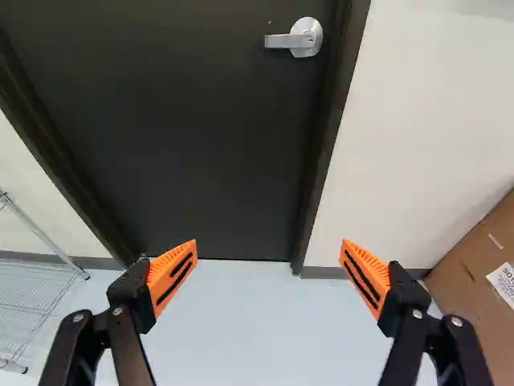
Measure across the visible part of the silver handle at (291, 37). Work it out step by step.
Physical size ≈ 14.0 cm
Edges: (264, 37), (322, 37)
Size in pixels = 322 - 264 = 58 px
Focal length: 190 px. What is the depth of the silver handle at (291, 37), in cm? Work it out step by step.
Distance from the camera = focal length · physical size / size in pixels = 190 · 14.0 / 58 = 45.9 cm
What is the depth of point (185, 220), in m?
0.91
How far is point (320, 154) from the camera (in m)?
0.59
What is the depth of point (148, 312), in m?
0.12
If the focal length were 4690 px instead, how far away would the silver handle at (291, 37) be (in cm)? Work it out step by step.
Distance from the camera = focal length · physical size / size in pixels = 4690 · 14.0 / 58 = 1132.1 cm
